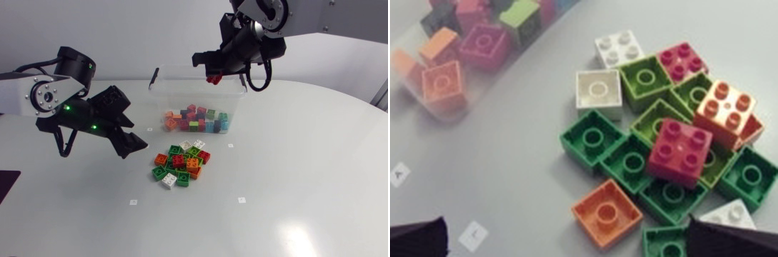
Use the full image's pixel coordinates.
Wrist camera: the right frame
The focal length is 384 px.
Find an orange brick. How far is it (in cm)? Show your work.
Location: (607, 213)
Edge pixels: (585, 232), (629, 197)
Size in pixels = √((629 − 585)² + (232 − 197)²) = 56 px
Actual size ≈ 3.4 cm
Depth = focal length × actual size / size in pixels = 384 × 3.4 / 56 = 23.3 cm
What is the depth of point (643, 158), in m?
0.250
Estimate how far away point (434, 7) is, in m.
0.210
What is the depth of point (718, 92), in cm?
23.0
